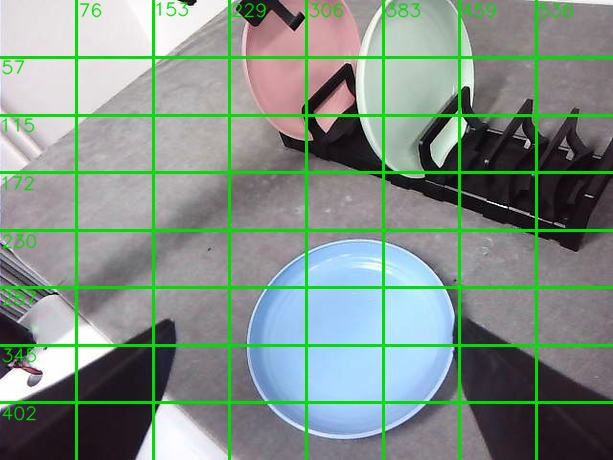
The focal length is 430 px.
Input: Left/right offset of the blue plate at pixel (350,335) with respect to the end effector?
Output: Should be 3.5cm right.
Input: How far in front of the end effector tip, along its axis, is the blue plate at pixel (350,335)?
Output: Looks like 25.1cm.
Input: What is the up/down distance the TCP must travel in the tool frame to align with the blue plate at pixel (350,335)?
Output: I'd say 17.8cm down.
